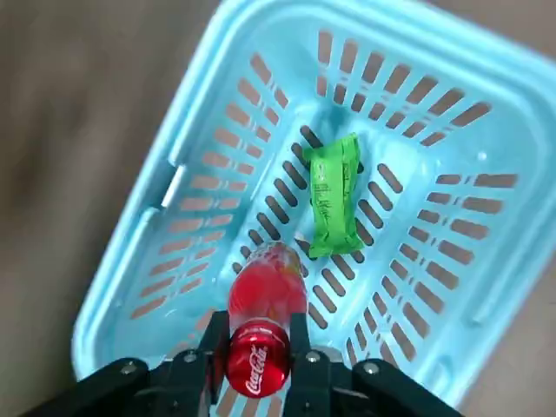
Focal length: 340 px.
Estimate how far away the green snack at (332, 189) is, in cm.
35.2
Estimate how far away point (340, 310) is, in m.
0.380
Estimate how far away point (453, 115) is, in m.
0.248
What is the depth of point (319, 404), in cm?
7.9
